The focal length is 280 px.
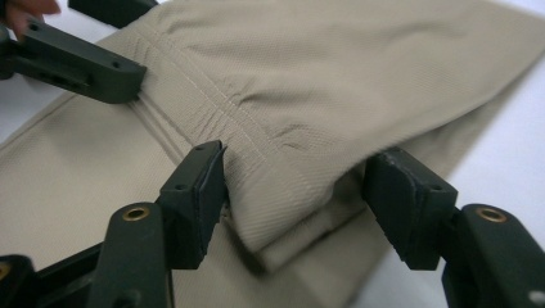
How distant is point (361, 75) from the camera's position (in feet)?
0.426

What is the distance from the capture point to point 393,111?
113 mm

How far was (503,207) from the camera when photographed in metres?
0.111

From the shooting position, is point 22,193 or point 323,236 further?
point 22,193

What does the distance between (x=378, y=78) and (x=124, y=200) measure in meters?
0.118

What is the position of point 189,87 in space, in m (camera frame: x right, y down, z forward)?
(-0.035, -0.028, 0.117)

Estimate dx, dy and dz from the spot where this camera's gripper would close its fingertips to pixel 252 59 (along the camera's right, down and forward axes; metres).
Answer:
(-0.018, -0.051, 0.018)

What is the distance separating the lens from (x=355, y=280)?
86 millimetres

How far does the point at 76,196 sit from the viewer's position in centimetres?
10.8

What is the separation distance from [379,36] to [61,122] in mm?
169

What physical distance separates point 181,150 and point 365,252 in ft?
0.244

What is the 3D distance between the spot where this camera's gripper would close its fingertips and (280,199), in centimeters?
2.6

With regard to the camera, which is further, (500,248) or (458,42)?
(458,42)

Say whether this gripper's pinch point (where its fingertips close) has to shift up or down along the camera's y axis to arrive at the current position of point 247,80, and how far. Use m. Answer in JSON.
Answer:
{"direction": "up", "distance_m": 0.037}

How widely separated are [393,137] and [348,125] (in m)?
0.016

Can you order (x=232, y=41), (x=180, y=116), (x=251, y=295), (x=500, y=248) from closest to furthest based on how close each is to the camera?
(x=500, y=248) < (x=251, y=295) < (x=180, y=116) < (x=232, y=41)

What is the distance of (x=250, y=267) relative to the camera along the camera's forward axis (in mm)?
89

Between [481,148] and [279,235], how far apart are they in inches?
3.72

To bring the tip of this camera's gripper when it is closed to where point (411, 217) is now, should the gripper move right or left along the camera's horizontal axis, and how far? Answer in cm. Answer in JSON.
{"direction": "right", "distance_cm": 2.7}

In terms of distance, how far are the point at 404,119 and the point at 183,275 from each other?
0.318 ft

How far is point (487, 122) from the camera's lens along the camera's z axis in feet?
0.387

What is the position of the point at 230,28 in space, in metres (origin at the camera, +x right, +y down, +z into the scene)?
(-0.021, -0.064, 0.142)

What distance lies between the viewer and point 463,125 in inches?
4.56

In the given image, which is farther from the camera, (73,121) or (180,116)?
(73,121)

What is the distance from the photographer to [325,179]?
89 mm

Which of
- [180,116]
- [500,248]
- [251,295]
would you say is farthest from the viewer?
[180,116]

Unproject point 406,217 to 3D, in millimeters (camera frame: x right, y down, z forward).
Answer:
(35, 17, 73)
